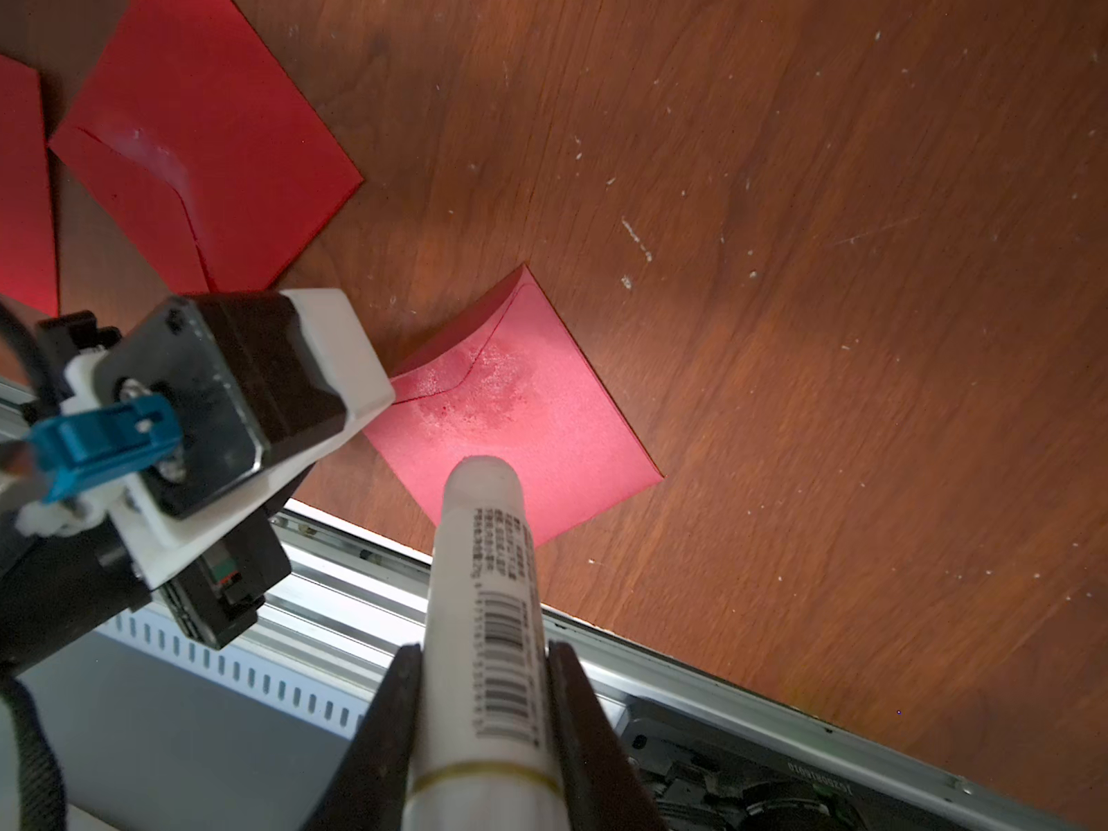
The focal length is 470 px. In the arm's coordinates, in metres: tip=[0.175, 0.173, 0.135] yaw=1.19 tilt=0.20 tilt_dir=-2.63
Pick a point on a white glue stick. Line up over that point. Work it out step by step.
White glue stick: pixel (487, 783)
Spot straight below the gripper: (536, 430)
Gap right in the image: about 0.004 m
Gap up in the image: about 0.012 m, ignoring height (the point only appears below the landing spot because of the viewpoint)
Image right, in the arm's axes = (cos(yaw), sin(yaw)) = (cos(1.19), sin(1.19)) = (0.372, 0.928)
Image up, in the arm's axes = (-sin(yaw), cos(yaw)) = (-0.928, 0.372)
Move = gap right * image right + gap up * image up = 0.004 * (0.372, 0.928) + 0.012 * (-0.928, 0.372) = (-0.010, 0.008) m
Goal = tip + move = (0.175, 0.173) + (-0.010, 0.008) = (0.165, 0.181) m
Length of the move = sqrt((-0.010)^2 + 0.008^2) = 0.013 m
Lined up before moving (within 0.02 m)? 0.013 < 0.02, so yes
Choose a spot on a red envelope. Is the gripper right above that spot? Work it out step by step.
Red envelope: pixel (501, 390)
Spot straight below the gripper: (536, 430)
Gap right in the image: about -0.017 m
Gap up in the image: about 0.017 m
Image right, in the arm's axes = (cos(yaw), sin(yaw)) = (cos(1.19), sin(1.19)) = (0.372, 0.928)
Image up, in the arm's axes = (-sin(yaw), cos(yaw)) = (-0.928, 0.372)
Move = gap right * image right + gap up * image up = -0.017 * (0.372, 0.928) + 0.017 * (-0.928, 0.372) = (-0.022, -0.009) m
Goal = tip + move = (0.175, 0.173) + (-0.022, -0.009) = (0.153, 0.164) m
Length of the move = sqrt((-0.022)^2 + (-0.009)^2) = 0.024 m
Lined up (within 0.02 m)? 0.024 >= 0.02, so no
